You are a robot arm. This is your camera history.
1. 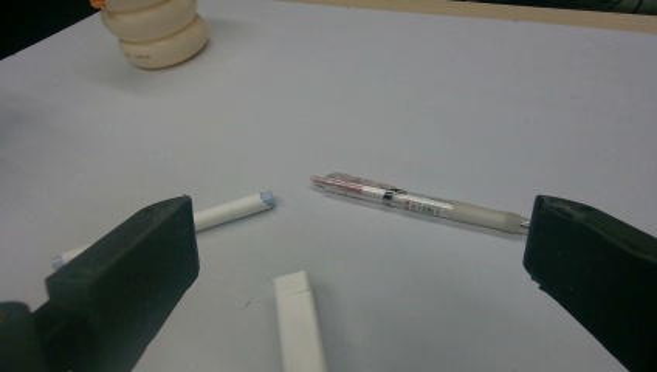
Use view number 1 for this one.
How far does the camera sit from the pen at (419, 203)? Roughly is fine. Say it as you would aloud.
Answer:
Twenty-one centimetres.
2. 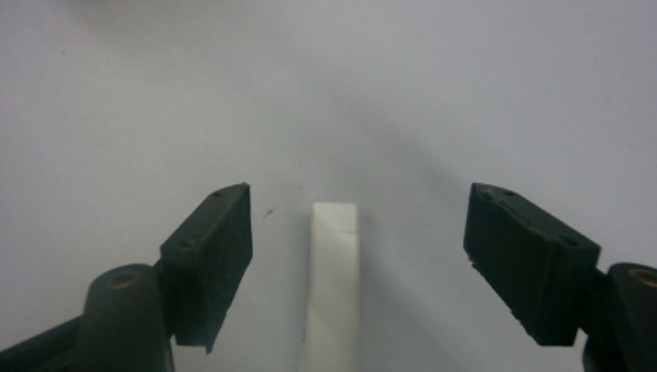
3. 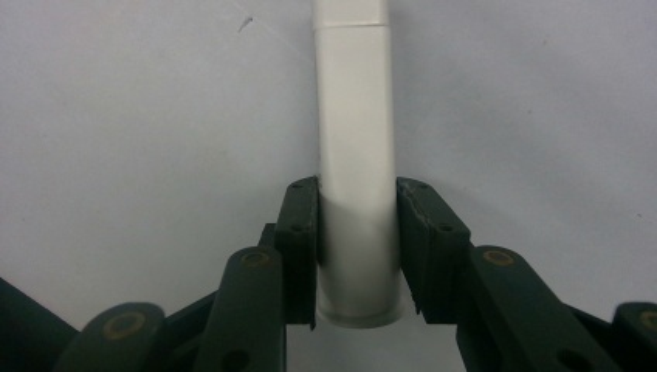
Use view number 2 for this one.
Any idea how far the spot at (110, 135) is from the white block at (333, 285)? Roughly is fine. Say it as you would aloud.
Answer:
Thirteen centimetres.
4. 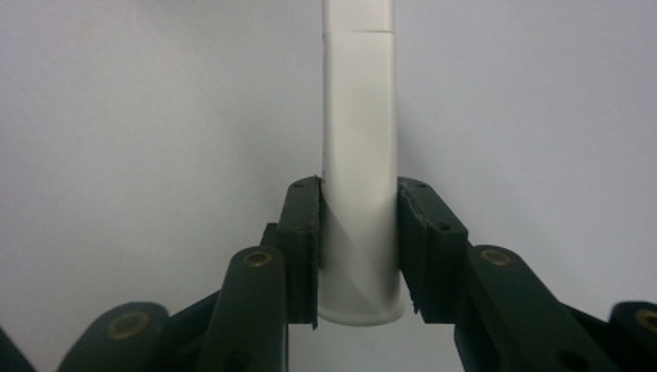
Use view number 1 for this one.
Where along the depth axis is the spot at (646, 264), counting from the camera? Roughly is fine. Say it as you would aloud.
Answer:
Six centimetres.
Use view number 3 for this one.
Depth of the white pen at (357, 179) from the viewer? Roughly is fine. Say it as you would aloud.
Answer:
Eight centimetres.
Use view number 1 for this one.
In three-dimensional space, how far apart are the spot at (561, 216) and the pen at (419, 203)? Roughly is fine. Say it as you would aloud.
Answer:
Thirteen centimetres.
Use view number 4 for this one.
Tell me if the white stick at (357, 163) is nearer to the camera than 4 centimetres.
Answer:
No.
